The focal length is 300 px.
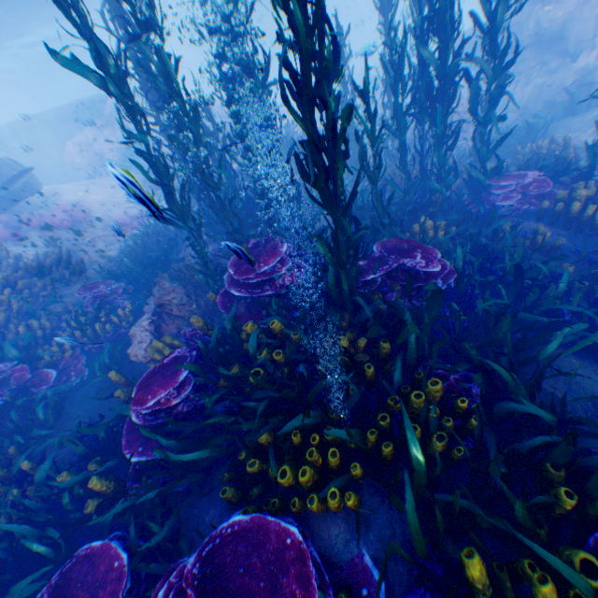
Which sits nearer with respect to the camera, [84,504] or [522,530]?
[522,530]

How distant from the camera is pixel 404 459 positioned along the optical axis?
318 centimetres

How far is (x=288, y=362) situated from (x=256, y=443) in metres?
1.07

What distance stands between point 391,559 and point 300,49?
453 cm

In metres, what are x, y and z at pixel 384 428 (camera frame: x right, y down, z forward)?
(0.81, 1.22, 2.83)

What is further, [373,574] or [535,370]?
[535,370]

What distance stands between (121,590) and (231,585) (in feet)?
5.00

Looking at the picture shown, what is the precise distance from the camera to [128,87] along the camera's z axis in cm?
447

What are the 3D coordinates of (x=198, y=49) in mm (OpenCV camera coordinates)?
(-22235, -55329, 66188)

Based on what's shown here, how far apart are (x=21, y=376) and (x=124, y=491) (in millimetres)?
4030

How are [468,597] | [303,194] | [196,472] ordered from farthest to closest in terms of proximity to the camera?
1. [303,194]
2. [196,472]
3. [468,597]

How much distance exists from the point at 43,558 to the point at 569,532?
5.74m

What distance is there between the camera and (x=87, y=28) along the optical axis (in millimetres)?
4020

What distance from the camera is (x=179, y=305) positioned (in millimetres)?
6410

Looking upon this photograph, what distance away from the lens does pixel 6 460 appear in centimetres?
493

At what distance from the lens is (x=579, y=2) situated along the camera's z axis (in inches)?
465

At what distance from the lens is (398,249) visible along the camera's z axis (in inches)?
182

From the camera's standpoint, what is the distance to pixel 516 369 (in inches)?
138

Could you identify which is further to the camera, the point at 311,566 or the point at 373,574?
the point at 373,574

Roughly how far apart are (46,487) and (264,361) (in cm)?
363

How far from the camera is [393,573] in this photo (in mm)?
2607

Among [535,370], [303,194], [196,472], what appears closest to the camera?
[535,370]

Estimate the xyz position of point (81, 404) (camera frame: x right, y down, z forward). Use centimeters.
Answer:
(-442, 214, 608)
